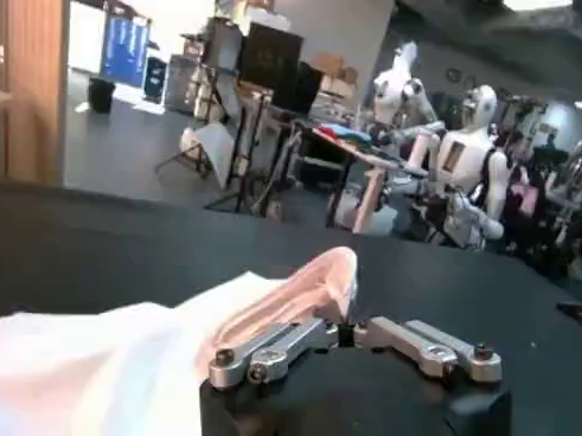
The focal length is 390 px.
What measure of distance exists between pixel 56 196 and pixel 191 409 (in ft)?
1.355

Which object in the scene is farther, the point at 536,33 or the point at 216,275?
the point at 536,33

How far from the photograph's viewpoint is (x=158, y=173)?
3164mm

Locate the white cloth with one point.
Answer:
[302, 296]

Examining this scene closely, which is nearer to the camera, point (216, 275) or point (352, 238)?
point (216, 275)

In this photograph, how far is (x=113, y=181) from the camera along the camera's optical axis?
278.9cm

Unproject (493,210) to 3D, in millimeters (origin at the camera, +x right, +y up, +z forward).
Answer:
(987, 38, 1823)

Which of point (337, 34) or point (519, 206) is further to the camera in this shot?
point (337, 34)

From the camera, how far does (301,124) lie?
2.339 m

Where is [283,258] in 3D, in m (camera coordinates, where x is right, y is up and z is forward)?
(-0.009, -0.058, 0.556)

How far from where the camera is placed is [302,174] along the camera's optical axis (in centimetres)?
421.9

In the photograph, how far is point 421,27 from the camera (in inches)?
209.98

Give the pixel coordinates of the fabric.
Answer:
(324, 280)

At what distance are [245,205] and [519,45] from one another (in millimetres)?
4859

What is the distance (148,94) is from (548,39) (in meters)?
5.485

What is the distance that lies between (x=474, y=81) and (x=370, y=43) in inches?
63.45

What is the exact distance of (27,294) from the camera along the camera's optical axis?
371mm

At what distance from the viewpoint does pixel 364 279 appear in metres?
0.560

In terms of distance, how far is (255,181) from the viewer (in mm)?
2858
